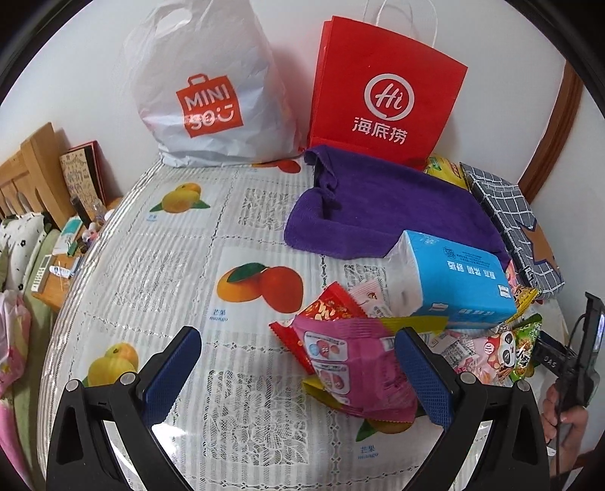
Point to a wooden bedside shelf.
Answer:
(53, 294)

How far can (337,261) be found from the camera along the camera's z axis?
25.1cm

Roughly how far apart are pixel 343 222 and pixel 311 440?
0.242 metres

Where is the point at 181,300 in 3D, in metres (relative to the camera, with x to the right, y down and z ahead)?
(-0.110, 0.036, 0.198)

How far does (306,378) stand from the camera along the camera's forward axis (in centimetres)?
17.0

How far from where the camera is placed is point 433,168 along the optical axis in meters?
0.384

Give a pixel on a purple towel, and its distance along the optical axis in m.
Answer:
(382, 207), 0.326 m

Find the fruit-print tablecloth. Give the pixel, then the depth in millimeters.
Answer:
(234,234), 256 millimeters

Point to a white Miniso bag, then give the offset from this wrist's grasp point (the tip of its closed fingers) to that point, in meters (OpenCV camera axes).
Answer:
[204, 90], offset (-0.130, -0.273, 0.107)

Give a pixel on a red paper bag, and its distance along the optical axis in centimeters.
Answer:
(382, 94), 27.6 centimeters

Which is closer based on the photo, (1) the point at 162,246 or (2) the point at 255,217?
(1) the point at 162,246

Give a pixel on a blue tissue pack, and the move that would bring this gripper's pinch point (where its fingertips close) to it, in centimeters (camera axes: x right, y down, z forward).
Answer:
(453, 283), offset (14.2, -1.6, 4.7)

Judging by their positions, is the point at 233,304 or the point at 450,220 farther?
the point at 450,220

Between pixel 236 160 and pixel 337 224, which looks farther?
pixel 236 160

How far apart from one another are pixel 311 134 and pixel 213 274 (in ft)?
0.934

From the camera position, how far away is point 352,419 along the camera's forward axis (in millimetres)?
150

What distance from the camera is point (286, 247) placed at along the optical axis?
0.255 m

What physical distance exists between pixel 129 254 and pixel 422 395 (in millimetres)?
293

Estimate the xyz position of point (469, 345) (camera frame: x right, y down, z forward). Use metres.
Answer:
(0.165, 0.080, 0.170)

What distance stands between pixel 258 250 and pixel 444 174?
408mm

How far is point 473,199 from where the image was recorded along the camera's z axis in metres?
0.355

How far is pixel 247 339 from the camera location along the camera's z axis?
18.6cm

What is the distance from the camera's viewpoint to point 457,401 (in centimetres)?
5.4
